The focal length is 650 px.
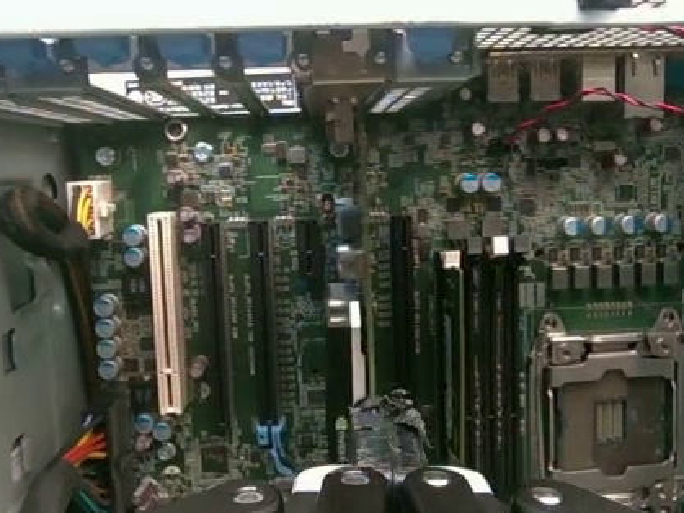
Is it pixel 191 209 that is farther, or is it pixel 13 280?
pixel 191 209

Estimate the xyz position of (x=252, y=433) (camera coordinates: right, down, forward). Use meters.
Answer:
(-0.040, 0.079, 0.291)

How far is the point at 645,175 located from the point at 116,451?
257 mm

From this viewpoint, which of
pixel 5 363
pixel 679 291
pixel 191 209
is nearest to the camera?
pixel 5 363

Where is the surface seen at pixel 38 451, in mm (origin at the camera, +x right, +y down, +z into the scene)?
(-113, 72, 242)

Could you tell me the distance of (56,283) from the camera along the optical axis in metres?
0.264

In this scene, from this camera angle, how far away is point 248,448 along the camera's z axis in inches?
11.50

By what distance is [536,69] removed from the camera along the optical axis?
0.260m

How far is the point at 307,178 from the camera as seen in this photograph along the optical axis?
278mm

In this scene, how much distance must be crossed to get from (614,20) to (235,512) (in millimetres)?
118

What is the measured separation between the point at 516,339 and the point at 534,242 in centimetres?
4.4

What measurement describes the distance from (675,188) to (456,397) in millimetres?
136

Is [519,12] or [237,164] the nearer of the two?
[519,12]

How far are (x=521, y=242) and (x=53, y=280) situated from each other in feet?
0.629

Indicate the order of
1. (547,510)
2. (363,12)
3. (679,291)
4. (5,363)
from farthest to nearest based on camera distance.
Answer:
1. (679,291)
2. (5,363)
3. (363,12)
4. (547,510)

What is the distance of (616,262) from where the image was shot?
287mm

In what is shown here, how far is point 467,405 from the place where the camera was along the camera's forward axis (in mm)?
289

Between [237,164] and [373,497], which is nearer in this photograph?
[373,497]

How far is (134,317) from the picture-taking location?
0.925 feet

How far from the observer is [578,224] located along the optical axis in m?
0.278

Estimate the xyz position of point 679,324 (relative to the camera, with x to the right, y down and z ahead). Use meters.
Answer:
(0.155, 0.031, 0.292)

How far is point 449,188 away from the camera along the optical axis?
0.281 meters

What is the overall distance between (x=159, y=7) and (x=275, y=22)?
0.076 feet
